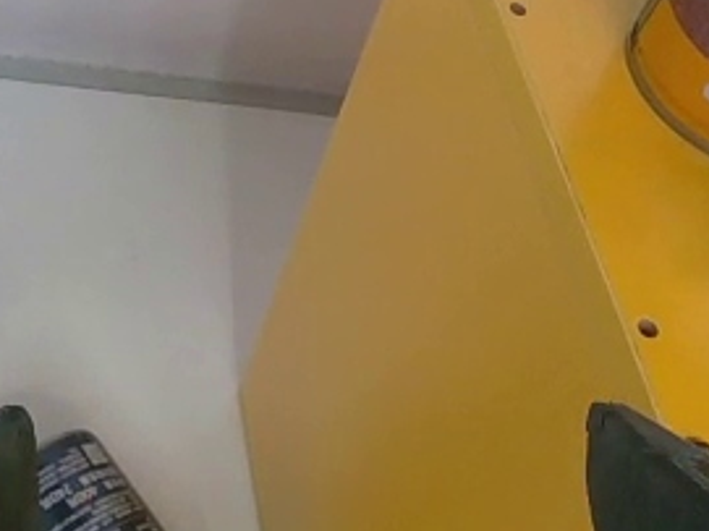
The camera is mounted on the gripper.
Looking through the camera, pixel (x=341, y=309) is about 42 centimetres away.
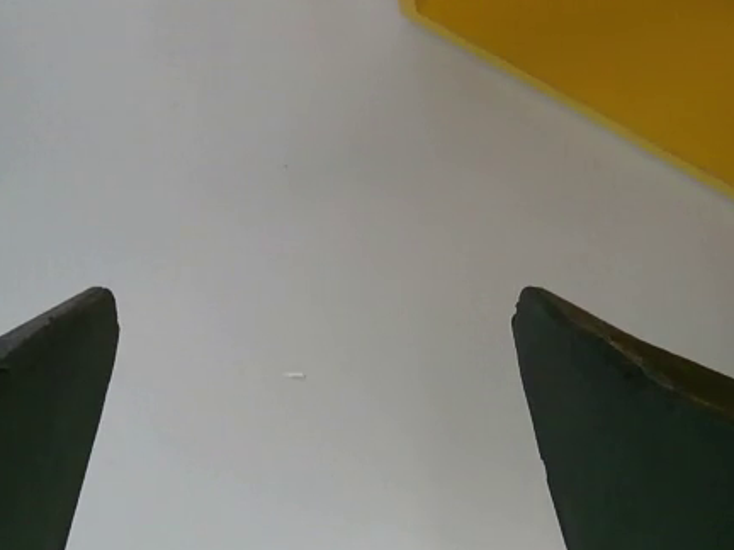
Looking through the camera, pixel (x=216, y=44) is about 39 centimetres away.
